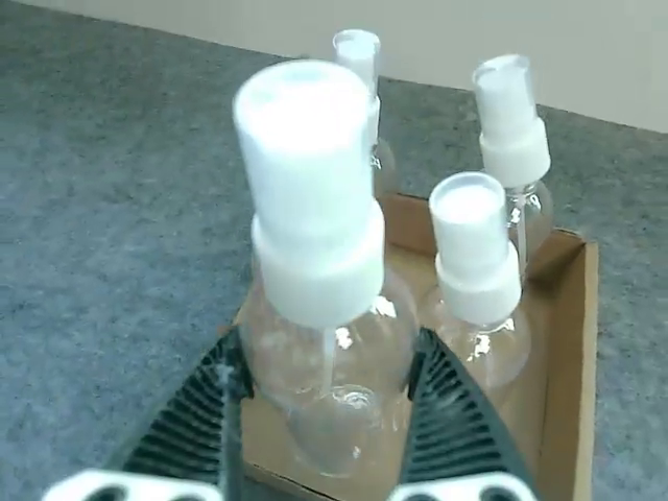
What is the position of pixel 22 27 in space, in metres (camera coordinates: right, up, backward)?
(-0.322, 0.222, -0.464)

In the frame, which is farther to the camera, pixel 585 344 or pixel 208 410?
pixel 585 344

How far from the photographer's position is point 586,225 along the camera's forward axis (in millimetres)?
292

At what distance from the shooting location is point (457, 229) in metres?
0.112

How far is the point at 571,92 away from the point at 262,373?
0.340m

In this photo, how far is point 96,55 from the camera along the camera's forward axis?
42.6 cm

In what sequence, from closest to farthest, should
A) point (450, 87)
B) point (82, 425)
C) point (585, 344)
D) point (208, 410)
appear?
point (208, 410), point (585, 344), point (82, 425), point (450, 87)

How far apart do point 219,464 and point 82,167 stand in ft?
1.039

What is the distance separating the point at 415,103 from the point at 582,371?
0.815ft

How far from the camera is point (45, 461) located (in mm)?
214

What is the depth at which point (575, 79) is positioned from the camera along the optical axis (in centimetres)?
34.3

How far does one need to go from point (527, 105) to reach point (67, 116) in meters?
0.359

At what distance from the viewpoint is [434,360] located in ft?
0.352

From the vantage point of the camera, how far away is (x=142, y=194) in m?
0.317

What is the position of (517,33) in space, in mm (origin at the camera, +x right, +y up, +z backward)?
(122, 155, -336)

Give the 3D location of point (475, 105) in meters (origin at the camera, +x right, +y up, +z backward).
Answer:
(0.100, 0.113, -0.366)

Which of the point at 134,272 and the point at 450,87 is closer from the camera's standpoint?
the point at 134,272

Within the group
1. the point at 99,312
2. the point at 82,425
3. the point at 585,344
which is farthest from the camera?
the point at 99,312

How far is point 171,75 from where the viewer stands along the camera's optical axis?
0.404 m

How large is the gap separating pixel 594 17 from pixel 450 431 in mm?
325

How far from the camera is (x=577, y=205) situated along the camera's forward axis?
0.992ft

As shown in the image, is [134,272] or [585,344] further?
[134,272]

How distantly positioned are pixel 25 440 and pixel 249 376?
18.1cm
